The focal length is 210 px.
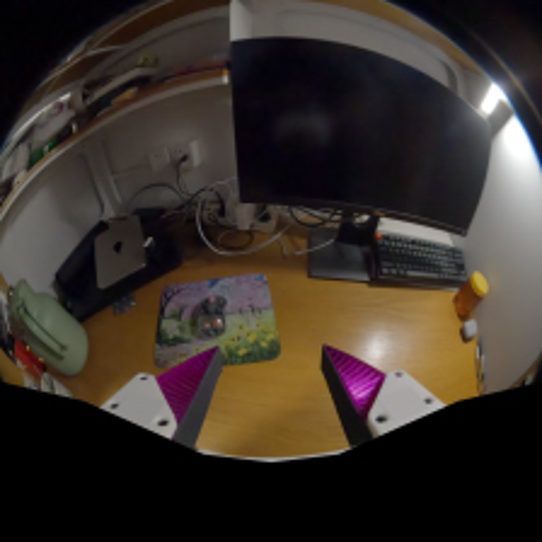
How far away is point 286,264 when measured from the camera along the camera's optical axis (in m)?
0.535

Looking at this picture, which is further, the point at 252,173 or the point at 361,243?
the point at 361,243

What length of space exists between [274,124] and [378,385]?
0.358 meters

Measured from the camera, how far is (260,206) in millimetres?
612

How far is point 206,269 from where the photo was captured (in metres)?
0.528

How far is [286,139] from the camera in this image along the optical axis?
0.300 metres

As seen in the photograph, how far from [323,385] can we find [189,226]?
0.596 metres

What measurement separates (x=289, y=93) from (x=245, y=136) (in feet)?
0.354

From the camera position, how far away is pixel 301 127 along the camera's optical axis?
11.07 inches

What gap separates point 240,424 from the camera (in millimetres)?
295

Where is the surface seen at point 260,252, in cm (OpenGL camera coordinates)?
(-3.0, 4.7, -56.5)

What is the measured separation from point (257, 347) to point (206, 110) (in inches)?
25.08

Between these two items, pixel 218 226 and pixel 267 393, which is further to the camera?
pixel 218 226

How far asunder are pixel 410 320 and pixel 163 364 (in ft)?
1.835

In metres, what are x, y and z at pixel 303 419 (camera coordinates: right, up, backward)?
(0.057, -0.263, -0.300)

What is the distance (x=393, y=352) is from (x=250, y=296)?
1.124 feet

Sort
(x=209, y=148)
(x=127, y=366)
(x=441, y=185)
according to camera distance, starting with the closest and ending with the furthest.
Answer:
(x=441, y=185), (x=127, y=366), (x=209, y=148)

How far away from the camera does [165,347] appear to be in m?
0.385

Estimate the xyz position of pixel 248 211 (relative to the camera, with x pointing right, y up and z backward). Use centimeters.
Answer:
(-6.2, 15.6, -55.0)

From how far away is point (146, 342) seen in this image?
0.392 m

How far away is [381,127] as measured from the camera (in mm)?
253

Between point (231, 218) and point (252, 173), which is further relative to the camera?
point (231, 218)

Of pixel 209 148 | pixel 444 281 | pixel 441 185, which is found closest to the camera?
pixel 441 185
